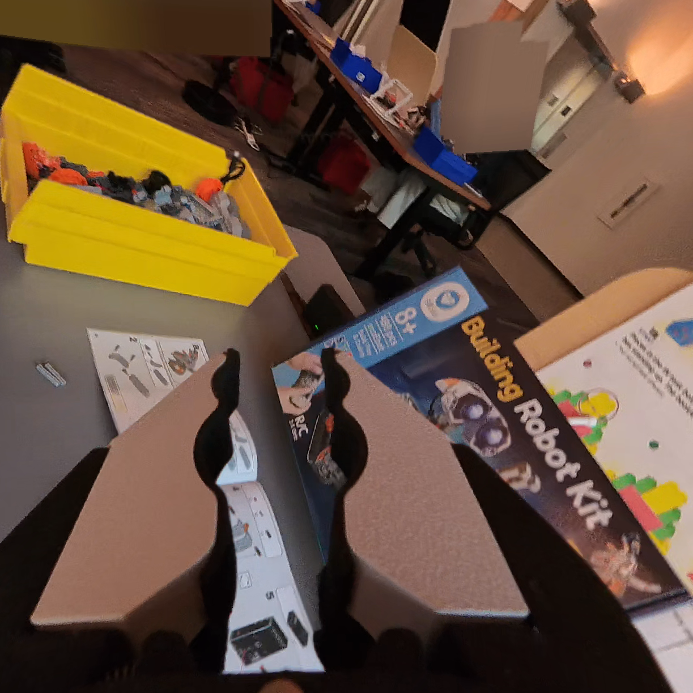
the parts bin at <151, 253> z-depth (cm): 47.1
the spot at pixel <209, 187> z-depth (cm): 62.9
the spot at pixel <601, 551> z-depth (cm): 31.6
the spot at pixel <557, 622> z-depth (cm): 6.3
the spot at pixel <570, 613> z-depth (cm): 6.5
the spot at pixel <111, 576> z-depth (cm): 6.1
